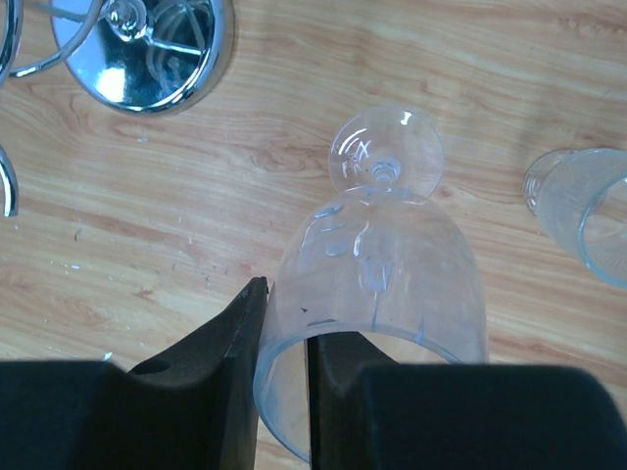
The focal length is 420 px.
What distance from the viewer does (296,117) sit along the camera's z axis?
33.5cm

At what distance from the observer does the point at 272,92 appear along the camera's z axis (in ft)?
1.090

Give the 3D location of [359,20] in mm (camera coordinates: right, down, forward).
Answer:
(33, -158, 308)

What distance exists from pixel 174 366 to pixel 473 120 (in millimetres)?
305

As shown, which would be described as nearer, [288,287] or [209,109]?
[288,287]

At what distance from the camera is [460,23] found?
0.300 meters

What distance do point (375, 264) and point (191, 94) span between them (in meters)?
0.268

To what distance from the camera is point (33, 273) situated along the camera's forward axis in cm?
41.7

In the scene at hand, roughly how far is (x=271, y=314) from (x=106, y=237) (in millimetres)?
338

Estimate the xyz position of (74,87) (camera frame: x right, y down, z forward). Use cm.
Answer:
(-20.6, -12.7, 35.4)

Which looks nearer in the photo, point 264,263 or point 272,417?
point 272,417

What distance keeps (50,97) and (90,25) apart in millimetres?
159

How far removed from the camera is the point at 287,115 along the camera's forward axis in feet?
1.103

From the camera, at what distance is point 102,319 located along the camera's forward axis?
0.422 metres

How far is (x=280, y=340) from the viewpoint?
0.331ft

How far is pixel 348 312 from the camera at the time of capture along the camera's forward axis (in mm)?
99

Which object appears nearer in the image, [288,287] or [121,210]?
[288,287]

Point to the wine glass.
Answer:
(377, 264)
